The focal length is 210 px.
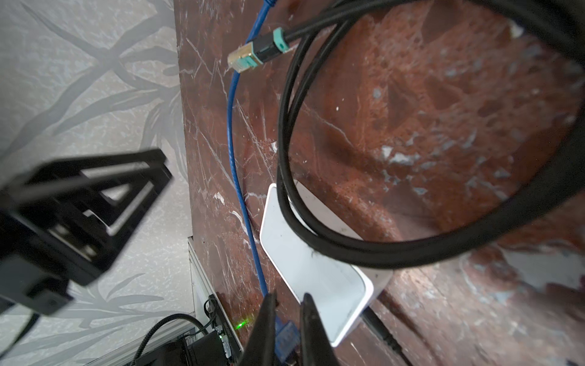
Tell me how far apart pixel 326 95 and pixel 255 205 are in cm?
15.0

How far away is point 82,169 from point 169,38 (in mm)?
437

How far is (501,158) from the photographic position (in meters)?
0.080

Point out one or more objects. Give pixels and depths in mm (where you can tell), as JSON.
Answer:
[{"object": "plug", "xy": [378, 328], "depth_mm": 118}, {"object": "blue connector", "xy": [285, 332]}]

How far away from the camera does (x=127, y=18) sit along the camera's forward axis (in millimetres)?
418

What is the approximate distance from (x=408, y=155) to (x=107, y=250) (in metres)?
0.201

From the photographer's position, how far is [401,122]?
106mm

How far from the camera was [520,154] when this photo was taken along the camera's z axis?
0.076 m

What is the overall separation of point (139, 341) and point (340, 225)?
0.832 metres

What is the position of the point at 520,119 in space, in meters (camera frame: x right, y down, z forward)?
(0.085, -0.022, 0.074)

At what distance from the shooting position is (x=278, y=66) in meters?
0.178

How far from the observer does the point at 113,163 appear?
0.567ft

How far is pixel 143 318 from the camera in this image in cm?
63.4

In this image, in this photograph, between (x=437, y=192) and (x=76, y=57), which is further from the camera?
(x=76, y=57)

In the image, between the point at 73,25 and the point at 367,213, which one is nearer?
the point at 367,213

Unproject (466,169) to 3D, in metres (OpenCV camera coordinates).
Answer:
(0.078, -0.006, 0.088)

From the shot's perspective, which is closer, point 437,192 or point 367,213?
point 437,192

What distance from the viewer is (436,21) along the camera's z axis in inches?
3.52
